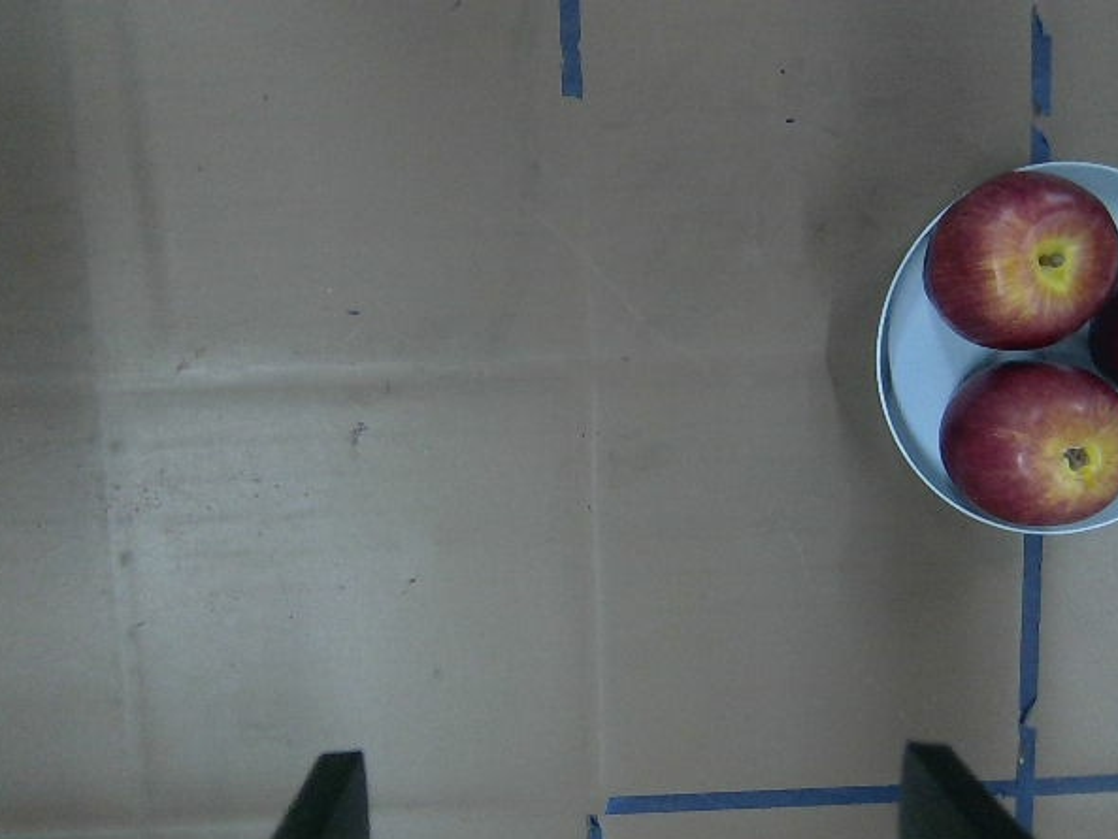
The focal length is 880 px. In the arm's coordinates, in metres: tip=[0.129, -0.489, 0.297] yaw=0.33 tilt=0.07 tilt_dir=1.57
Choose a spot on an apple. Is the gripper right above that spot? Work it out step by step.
Apple: pixel (1022, 259)
Where the gripper would land: (581, 545)
Error right in the picture ≈ 0.186 m
Error up in the picture ≈ 0.127 m
Picture right, in the arm's axes = (cos(yaw), sin(yaw)) = (cos(0.33), sin(0.33)) = (0.946, 0.324)
Picture up, in the arm's axes = (-sin(yaw), cos(yaw)) = (-0.324, 0.946)
Move = error right × picture right + error up × picture up = 0.186 × (0.946, 0.324) + 0.127 × (-0.324, 0.946) = (0.135, 0.180) m
Goal = tip + move = (0.129, -0.489) + (0.135, 0.180) = (0.264, -0.309) m
Length of the move = √(0.135² + 0.180²) = 0.225 m
Lined up (within 0.02 m)? 0.225 ≥ 0.02, so no
